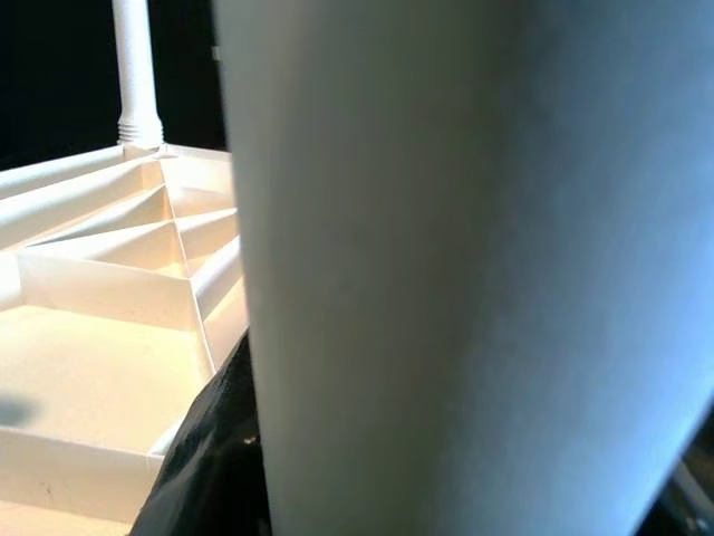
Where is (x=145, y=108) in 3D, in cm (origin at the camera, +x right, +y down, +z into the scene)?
(-23.3, -16.9, 49.4)

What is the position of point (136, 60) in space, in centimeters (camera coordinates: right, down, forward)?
(-23.3, -21.3, 47.4)

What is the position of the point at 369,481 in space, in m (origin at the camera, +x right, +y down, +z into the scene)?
(0.002, 0.031, 0.064)

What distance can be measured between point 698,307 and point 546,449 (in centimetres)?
2.5

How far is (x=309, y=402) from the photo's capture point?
0.06 metres

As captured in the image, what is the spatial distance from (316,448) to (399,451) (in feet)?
0.04

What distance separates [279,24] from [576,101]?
0.03m

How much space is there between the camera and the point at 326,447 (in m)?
0.06

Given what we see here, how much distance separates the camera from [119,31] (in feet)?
1.53

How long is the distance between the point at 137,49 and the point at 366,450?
0.53 metres

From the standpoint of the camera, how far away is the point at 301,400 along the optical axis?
63 mm

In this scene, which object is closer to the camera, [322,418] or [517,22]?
[517,22]

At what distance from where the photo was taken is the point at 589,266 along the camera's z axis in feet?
0.17

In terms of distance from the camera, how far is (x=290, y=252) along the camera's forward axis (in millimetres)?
57

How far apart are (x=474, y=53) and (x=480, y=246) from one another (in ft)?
0.07

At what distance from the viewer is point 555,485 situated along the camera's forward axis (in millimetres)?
61

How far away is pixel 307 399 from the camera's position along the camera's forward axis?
0.06 meters

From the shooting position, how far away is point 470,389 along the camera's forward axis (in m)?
0.06
